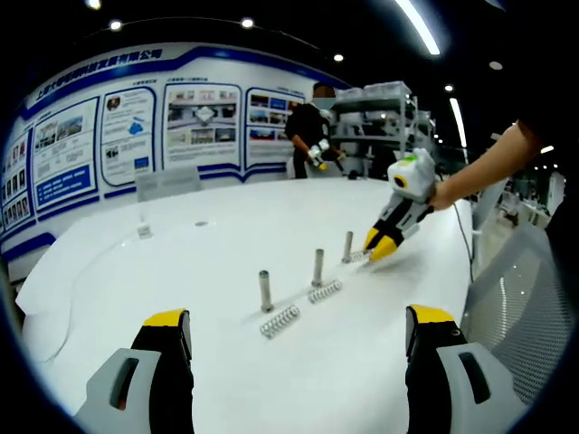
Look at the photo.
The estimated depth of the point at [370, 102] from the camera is 213.5 centimeters.
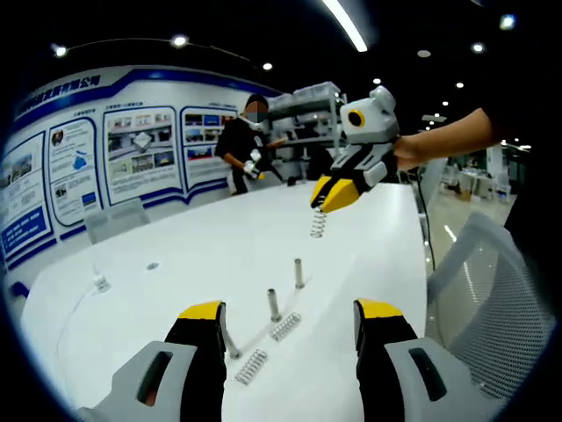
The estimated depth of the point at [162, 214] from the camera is 187.4 centimeters.
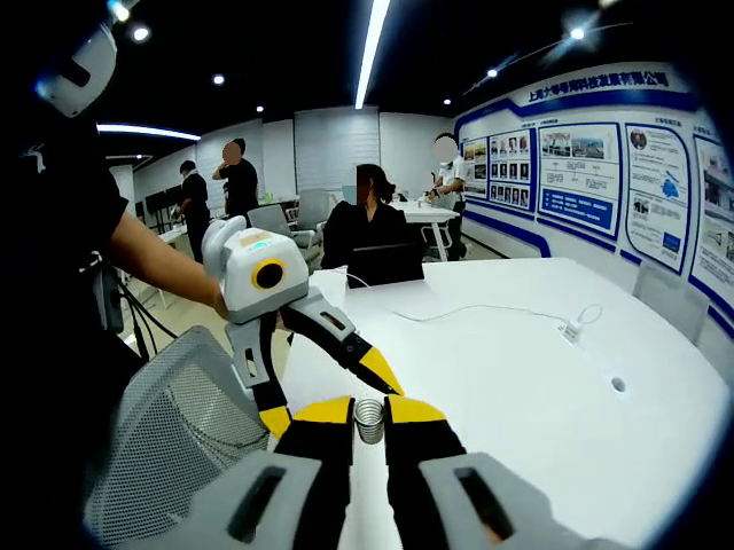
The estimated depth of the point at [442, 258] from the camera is 227.1 centimeters.
